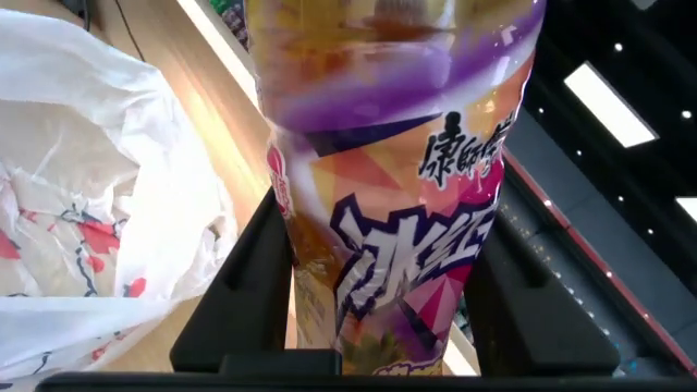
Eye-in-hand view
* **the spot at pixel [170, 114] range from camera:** 376 mm
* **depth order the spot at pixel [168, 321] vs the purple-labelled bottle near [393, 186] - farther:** the spot at pixel [168, 321]
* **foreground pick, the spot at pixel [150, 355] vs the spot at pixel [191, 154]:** the spot at pixel [150, 355]
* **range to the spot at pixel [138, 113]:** 372 mm
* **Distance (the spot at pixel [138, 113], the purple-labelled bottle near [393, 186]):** 385 mm
